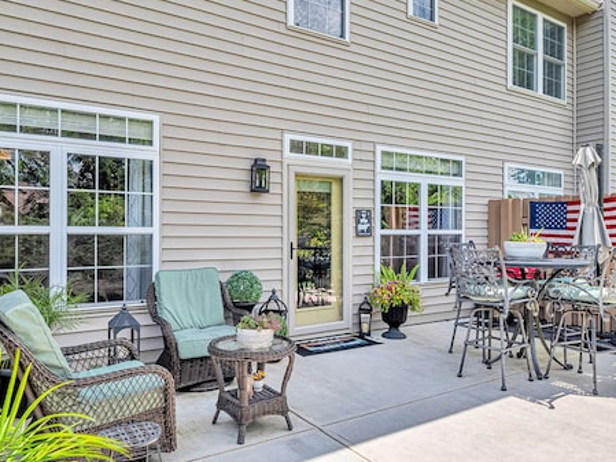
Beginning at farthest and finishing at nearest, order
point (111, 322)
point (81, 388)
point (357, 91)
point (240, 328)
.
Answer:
point (357, 91)
point (111, 322)
point (240, 328)
point (81, 388)

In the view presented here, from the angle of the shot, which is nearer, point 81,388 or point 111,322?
point 81,388

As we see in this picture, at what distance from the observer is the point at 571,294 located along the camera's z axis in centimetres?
458

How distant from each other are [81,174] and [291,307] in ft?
8.88

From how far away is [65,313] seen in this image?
4072 millimetres

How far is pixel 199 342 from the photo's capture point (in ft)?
13.2

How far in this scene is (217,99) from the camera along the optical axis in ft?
17.0

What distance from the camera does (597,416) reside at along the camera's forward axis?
3.49 m

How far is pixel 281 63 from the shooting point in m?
5.67

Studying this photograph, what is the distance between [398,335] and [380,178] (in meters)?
2.08

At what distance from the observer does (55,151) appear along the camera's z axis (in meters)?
4.28

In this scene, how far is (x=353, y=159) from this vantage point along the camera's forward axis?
622cm

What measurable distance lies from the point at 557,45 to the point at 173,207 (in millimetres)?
7870

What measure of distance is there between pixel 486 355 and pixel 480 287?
0.97 m

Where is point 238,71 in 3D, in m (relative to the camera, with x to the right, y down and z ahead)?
(-0.78, -1.75, 5.35)

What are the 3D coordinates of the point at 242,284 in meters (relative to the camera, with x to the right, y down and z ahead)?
(-0.68, 0.56, 4.93)

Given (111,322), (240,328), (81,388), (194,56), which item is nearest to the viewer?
(81,388)

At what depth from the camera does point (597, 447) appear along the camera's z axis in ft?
9.71

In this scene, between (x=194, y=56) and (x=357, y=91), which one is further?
(x=357, y=91)

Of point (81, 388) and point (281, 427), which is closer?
point (81, 388)

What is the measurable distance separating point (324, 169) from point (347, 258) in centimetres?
117

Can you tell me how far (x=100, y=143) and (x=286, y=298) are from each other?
262 cm

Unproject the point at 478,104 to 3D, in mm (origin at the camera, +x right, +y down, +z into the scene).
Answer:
(2689, -1987, 7665)
